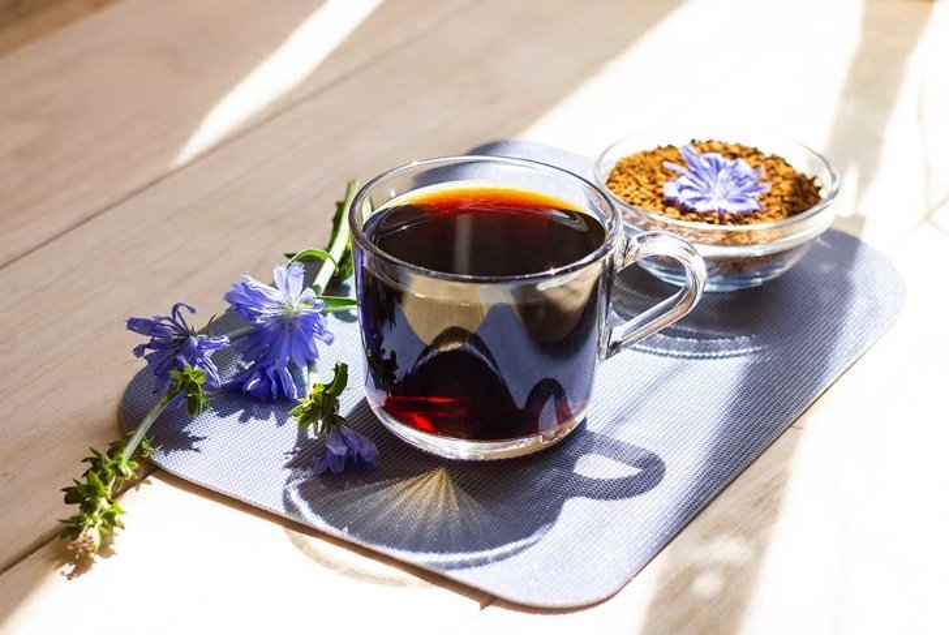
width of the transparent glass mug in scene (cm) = 11
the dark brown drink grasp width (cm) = 8
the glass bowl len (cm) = 9
